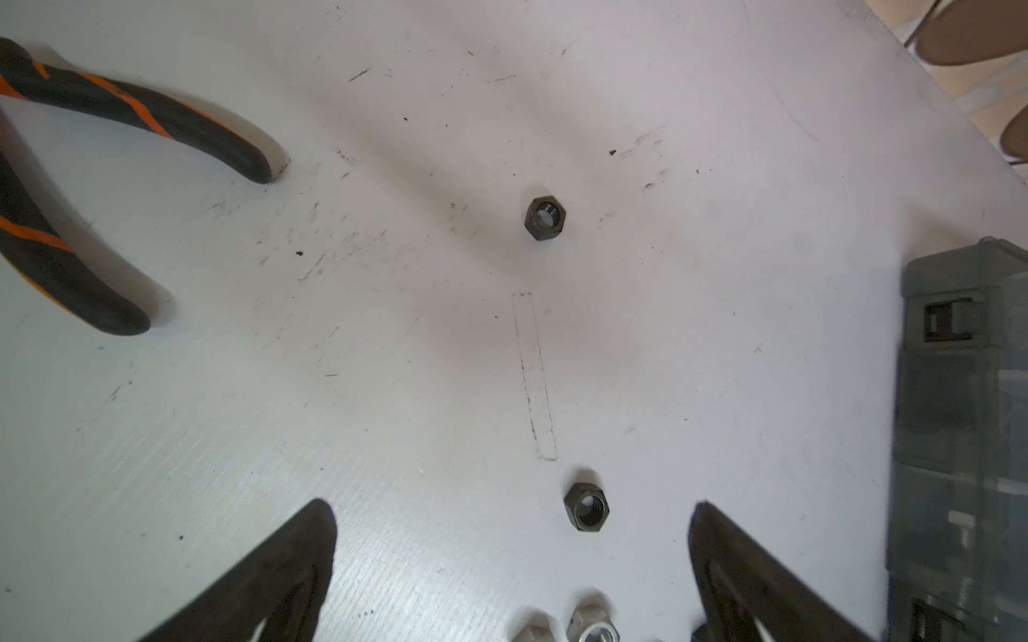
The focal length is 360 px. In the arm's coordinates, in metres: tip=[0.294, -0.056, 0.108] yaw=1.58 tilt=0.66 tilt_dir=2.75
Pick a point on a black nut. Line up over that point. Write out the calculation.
Black nut: at (587, 504)
Going straight down, the gripper lands at: (455, 450)
Error right in the image ≈ 0.072 m
Error up in the image ≈ -0.031 m
Image right, in the arm's axes = (cos(yaw), sin(yaw)) = (cos(1.58), sin(1.58)) = (-0.009, 1.000)
Image up, in the arm's axes = (-sin(yaw), cos(yaw)) = (-1.000, -0.009)
Move = error right · image right + error up · image up = 0.072 · (-0.009, 1.000) + (-0.031) · (-1.000, -0.009) = (0.030, 0.072) m
New position = tip + move = (0.294, -0.056) + (0.030, 0.072) = (0.324, 0.016) m
Distance to move = √(0.030² + 0.072²) = 0.078 m
Lined up to begin with (within 0.02 m)? 0.078 ≥ 0.02, so no
